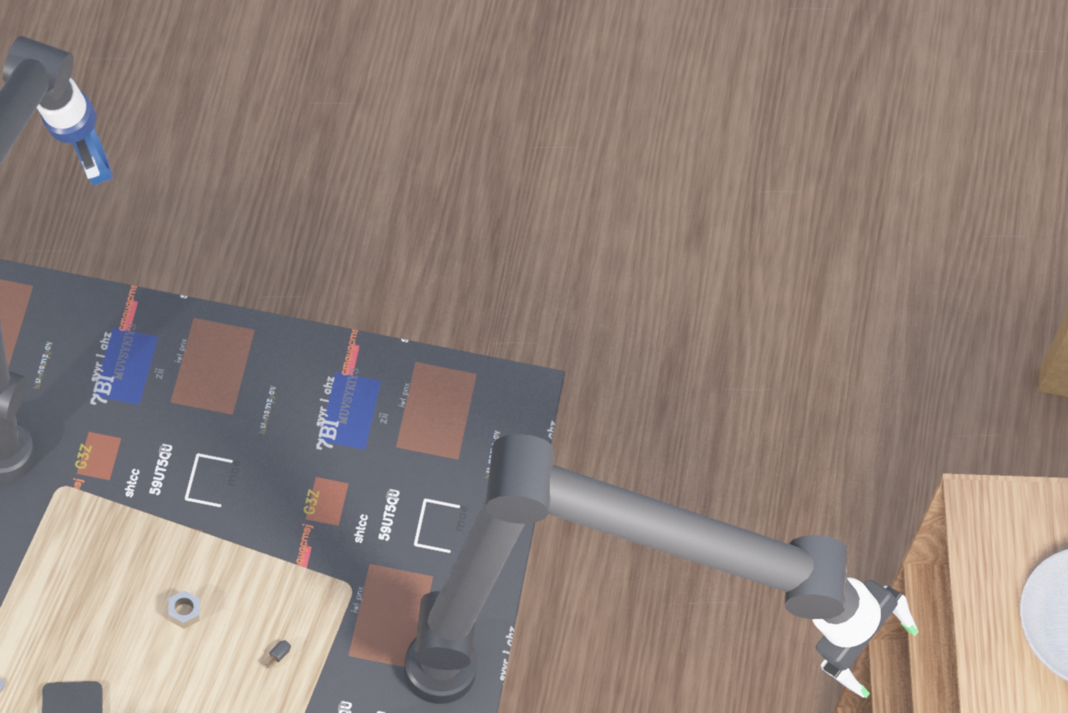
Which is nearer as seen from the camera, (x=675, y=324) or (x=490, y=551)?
(x=490, y=551)

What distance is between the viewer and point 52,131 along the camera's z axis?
3.60 meters

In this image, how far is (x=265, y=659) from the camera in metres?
3.73

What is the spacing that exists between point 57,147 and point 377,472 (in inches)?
54.62

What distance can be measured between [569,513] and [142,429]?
826mm

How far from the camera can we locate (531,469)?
10.596 feet

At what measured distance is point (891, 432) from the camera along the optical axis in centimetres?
489.7

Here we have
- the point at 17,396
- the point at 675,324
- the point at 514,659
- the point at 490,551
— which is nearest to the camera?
the point at 490,551

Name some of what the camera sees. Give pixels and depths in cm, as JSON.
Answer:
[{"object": "plug", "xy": [277, 654], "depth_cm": 373.0}]

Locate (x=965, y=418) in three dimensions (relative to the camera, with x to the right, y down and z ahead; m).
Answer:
(0.715, 0.103, 4.922)

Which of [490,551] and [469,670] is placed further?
[469,670]

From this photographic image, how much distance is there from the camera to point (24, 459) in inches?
149.96

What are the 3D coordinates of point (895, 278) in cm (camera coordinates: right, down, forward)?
(61.3, -13.2, 504.0)

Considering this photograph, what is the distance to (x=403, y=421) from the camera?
12.856 feet

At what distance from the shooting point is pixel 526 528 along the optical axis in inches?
151.95

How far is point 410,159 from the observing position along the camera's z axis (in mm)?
5072

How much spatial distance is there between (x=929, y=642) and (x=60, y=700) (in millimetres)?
1119

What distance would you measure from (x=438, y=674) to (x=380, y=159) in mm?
1561
